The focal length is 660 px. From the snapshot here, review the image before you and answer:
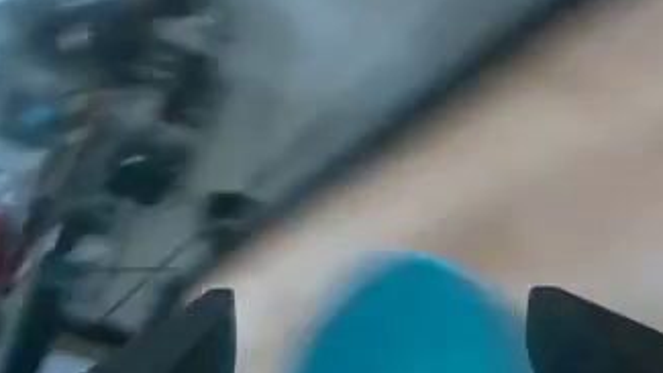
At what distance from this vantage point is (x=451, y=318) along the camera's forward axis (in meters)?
0.241

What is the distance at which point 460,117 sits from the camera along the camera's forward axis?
1.275ft

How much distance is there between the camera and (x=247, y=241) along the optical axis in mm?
605

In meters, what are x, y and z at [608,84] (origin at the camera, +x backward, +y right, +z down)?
(-0.295, 0.122, -0.045)

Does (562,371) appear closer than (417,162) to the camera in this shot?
Yes

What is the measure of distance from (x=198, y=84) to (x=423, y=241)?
3597 mm

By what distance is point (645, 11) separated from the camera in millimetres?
291

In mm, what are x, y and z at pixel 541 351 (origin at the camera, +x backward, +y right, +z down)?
(-100, 32, 25)

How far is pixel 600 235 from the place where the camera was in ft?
0.873

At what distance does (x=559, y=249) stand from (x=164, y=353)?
23.6 cm

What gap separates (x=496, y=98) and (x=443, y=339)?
160 mm

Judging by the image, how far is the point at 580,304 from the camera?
9.7 cm

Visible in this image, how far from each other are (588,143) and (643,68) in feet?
0.124

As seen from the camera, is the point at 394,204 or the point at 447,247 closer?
the point at 447,247

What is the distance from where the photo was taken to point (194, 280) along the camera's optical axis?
0.699 metres

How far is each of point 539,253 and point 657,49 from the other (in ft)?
0.321

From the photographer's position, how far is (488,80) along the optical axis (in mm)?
370

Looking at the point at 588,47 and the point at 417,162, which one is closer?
the point at 588,47

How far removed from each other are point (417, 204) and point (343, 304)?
14.3 centimetres

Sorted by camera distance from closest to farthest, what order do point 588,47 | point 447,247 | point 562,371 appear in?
point 562,371 < point 588,47 < point 447,247

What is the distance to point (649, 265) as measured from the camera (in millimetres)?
241

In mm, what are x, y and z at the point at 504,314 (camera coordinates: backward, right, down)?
(-191, 50, 37)

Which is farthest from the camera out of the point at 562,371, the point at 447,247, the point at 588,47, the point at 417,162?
the point at 417,162
